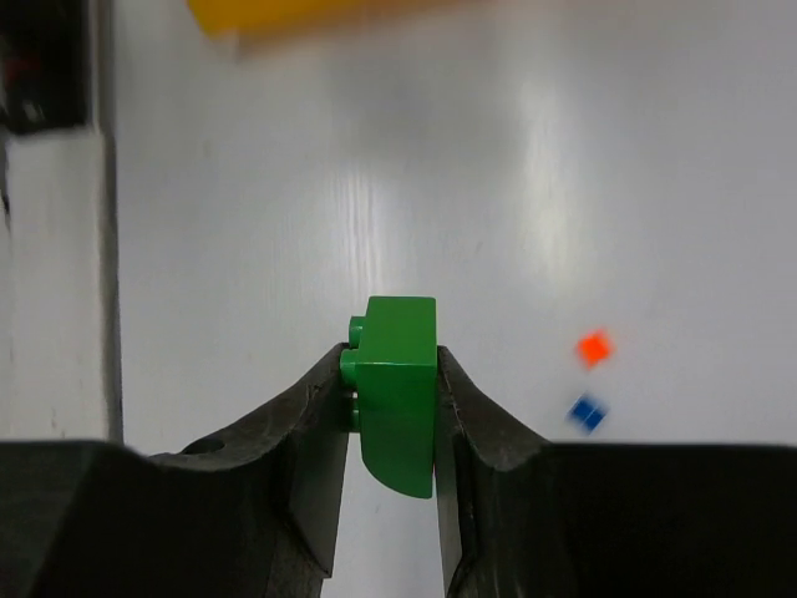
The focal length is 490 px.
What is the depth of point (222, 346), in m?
0.357
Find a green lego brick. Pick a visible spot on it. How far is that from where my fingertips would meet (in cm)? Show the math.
Where the fingertips would meet: at (390, 357), depth ≈ 14.9 cm
Green lego brick: at (389, 364), depth ≈ 11.6 cm
Forward = object depth − fingertip depth = 11.6 − 14.9 = -3.3 cm
Right of the fingertips ≈ 0.1 cm
Down from the fingertips ≈ -0.2 cm
Total distance = √(forward² + right² + down²) = √((-3.3)² + 0.1² + (-0.2)²) = 3.3 cm
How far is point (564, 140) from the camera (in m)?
0.320
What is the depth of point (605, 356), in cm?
30.1
